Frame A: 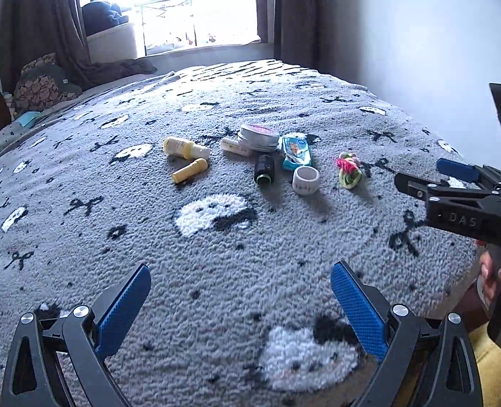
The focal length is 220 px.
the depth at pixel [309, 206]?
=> 26.9 centimetres
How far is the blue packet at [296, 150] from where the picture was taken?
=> 34.5 centimetres
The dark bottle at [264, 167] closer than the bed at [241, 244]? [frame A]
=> no
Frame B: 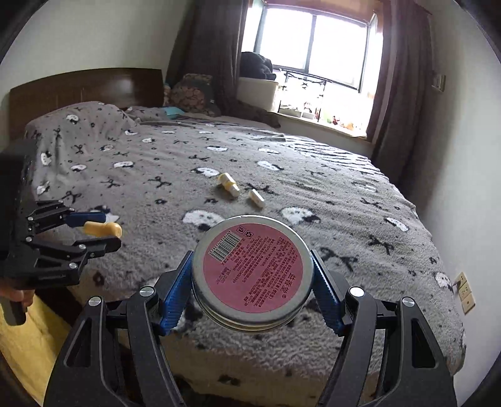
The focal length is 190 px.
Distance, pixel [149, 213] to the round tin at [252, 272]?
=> 34.7 centimetres
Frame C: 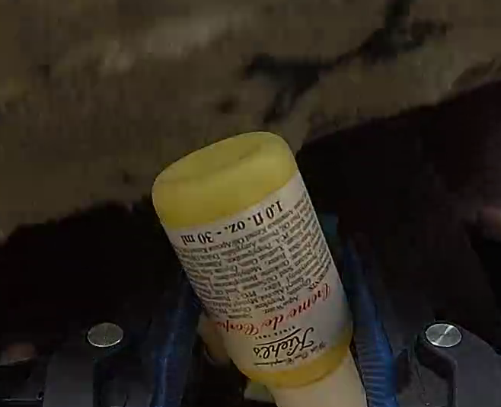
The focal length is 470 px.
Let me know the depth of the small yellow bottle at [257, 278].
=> 9.0 centimetres
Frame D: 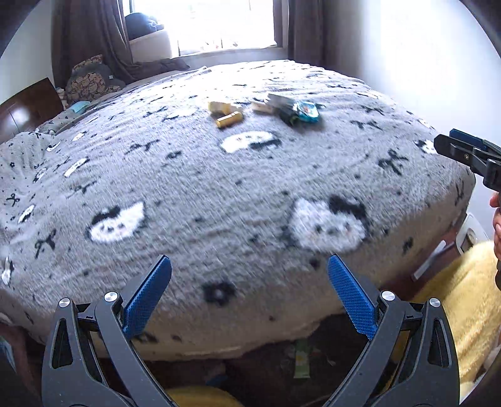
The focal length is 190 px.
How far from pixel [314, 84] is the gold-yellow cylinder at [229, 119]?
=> 43.6 centimetres
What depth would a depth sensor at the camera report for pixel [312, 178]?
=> 22.9 centimetres
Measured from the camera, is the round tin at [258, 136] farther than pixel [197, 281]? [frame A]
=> yes
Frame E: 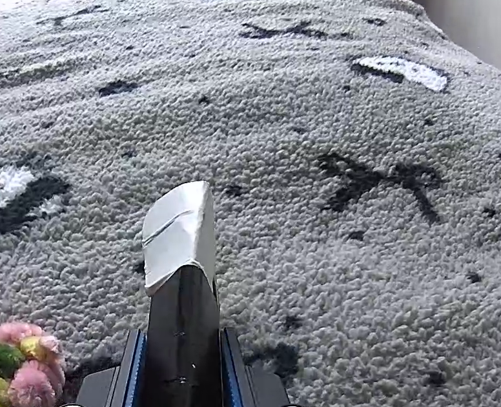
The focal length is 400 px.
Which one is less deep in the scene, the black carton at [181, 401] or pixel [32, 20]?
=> the black carton at [181, 401]
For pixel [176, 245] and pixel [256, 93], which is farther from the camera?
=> pixel [256, 93]
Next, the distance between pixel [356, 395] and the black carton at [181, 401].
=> 6.9 centimetres
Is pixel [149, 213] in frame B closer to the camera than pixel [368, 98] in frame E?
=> no
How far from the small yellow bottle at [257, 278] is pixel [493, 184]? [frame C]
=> 56.4 centimetres
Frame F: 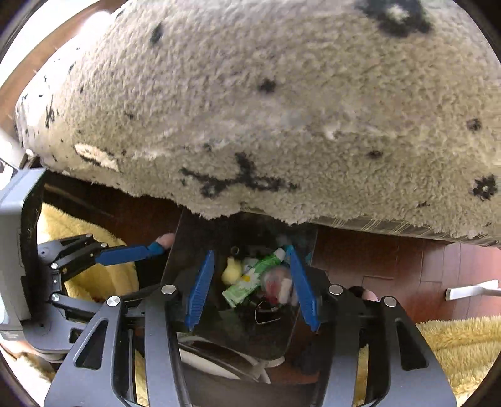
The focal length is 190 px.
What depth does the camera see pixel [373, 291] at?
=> 37.2 centimetres
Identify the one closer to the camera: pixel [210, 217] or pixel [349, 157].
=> pixel [349, 157]
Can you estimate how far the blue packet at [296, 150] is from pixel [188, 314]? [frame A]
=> 27.9 centimetres
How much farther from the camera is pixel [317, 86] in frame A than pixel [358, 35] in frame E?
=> 28.8 centimetres
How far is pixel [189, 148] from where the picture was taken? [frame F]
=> 12.7 centimetres
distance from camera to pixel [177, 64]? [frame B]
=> 151.2 centimetres
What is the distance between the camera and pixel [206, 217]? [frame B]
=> 38.8 centimetres
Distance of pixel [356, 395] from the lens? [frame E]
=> 12.6 centimetres
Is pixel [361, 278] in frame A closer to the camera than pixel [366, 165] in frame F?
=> no
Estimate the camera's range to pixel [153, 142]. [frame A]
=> 41.3 centimetres
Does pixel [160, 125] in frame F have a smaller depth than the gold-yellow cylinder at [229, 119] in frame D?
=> yes
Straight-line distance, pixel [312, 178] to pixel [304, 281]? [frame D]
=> 12.3 centimetres
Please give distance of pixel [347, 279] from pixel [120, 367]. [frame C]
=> 5.7 centimetres
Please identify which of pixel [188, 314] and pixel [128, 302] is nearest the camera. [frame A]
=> pixel [128, 302]
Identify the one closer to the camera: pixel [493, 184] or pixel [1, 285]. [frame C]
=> pixel [1, 285]
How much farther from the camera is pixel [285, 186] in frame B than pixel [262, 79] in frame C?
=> 39.4 centimetres
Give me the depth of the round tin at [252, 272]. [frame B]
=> 9.2 centimetres
